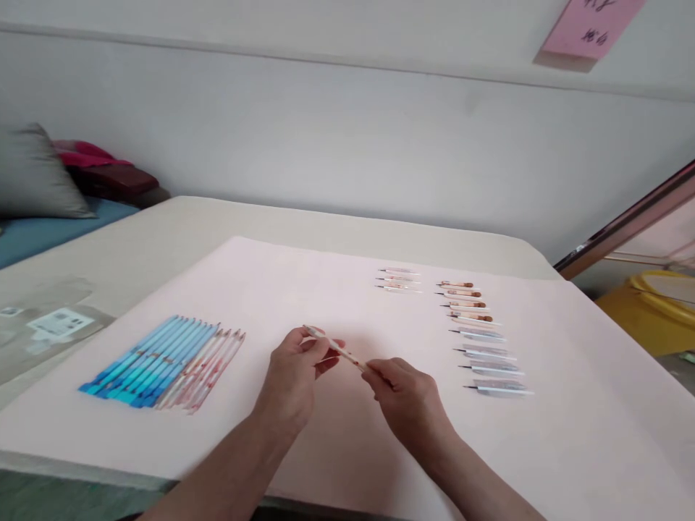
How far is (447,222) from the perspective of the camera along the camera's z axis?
77.4 centimetres

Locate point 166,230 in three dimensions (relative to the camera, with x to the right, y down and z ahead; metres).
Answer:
(-0.487, -0.109, 0.610)

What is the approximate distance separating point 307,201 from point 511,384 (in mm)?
796

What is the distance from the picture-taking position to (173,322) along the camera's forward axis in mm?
395

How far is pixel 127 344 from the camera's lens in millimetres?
352

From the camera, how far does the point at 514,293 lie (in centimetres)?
54.9

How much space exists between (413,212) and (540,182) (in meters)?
0.381

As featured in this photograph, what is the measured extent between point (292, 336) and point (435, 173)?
0.711 m

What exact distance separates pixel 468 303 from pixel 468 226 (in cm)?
41.6

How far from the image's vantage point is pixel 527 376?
380mm

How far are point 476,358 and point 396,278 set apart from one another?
9.98 inches

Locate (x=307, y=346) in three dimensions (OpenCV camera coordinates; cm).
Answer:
(-5.3, 15.1, 30.2)

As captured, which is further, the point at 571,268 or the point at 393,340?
the point at 571,268

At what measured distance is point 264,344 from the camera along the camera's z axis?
14.84 inches

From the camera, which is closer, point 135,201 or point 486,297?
point 486,297

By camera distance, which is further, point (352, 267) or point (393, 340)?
point (352, 267)

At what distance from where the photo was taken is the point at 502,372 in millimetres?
380

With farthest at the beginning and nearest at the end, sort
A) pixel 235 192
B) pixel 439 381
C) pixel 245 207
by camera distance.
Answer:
1. pixel 235 192
2. pixel 245 207
3. pixel 439 381

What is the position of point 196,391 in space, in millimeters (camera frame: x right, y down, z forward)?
(-206, 239, 308)

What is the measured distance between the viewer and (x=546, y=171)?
68.7 centimetres

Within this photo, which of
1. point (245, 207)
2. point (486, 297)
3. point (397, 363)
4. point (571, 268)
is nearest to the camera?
point (397, 363)

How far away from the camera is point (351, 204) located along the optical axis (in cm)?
79.4

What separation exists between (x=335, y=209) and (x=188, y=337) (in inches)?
25.01
